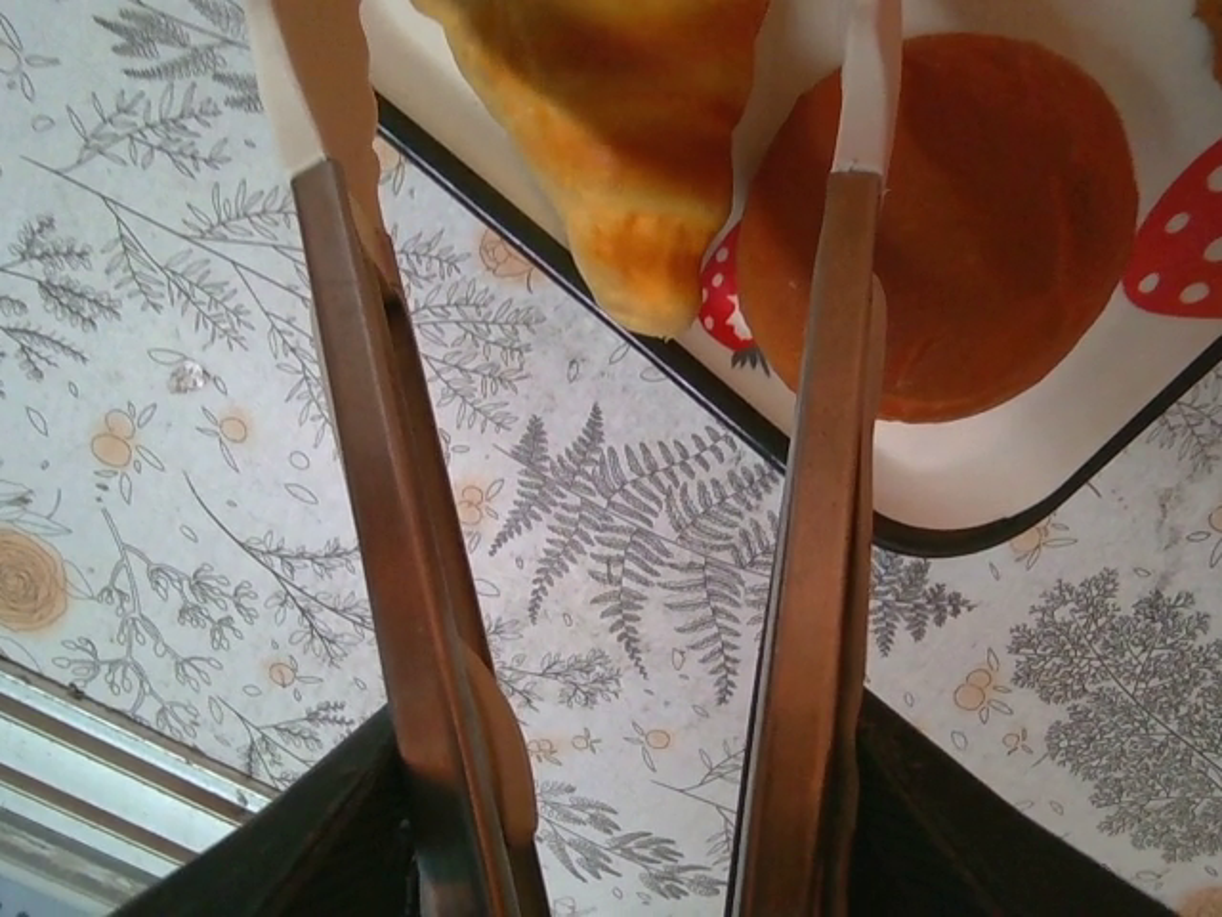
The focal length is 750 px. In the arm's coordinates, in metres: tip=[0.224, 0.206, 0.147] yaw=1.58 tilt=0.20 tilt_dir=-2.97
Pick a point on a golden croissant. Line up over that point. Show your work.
Golden croissant: at (617, 96)
Where the gripper would land: (639, 449)
Gap right in the image ~ -0.003 m
Gap up in the image ~ 0.089 m
Image right, in the arm's axes = (cos(yaw), sin(yaw)) = (cos(1.58), sin(1.58)) = (-0.009, 1.000)
Image up, in the arm's axes = (-sin(yaw), cos(yaw)) = (-1.000, -0.009)
Move = gap right * image right + gap up * image up = -0.003 * (-0.009, 1.000) + 0.089 * (-1.000, -0.009) = (-0.089, -0.004) m
Target = tip + move = (0.224, 0.206) + (-0.089, -0.004) = (0.135, 0.202) m
Distance to move = sqrt((-0.089)**2 + (-0.004)**2) = 0.089 m
Lined up to begin with (within 0.02 m)? 0.089 >= 0.02, so no
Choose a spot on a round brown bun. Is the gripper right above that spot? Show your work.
Round brown bun: at (1007, 220)
Where the gripper would land: (639, 449)
Gap right in the image ~ 0.080 m
Gap up in the image ~ 0.063 m
Image right, in the arm's axes = (cos(yaw), sin(yaw)) = (cos(1.58), sin(1.58)) = (-0.009, 1.000)
Image up, in the arm's axes = (-sin(yaw), cos(yaw)) = (-1.000, -0.009)
Move = gap right * image right + gap up * image up = 0.080 * (-0.009, 1.000) + 0.063 * (-1.000, -0.009) = (-0.064, 0.079) m
Target = tip + move = (0.224, 0.206) + (-0.064, 0.079) = (0.160, 0.285) m
Distance to move = sqrt((-0.064)**2 + 0.079**2) = 0.102 m
Lined up (within 0.02 m)? 0.102 >= 0.02, so no
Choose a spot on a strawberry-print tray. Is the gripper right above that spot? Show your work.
Strawberry-print tray: at (961, 486)
Where the gripper would land: (639, 449)
Gap right in the image ~ 0.096 m
Gap up in the image ~ -0.011 m
Image right, in the arm's axes = (cos(yaw), sin(yaw)) = (cos(1.58), sin(1.58)) = (-0.009, 1.000)
Image up, in the arm's axes = (-sin(yaw), cos(yaw)) = (-1.000, -0.009)
Move = gap right * image right + gap up * image up = 0.096 * (-0.009, 1.000) + (-0.011) * (-1.000, -0.009) = (0.010, 0.096) m
Target = tip + move = (0.224, 0.206) + (0.010, 0.096) = (0.234, 0.302) m
Distance to move = sqrt(0.010**2 + 0.096**2) = 0.097 m
Lined up (within 0.02 m)? 0.097 >= 0.02, so no
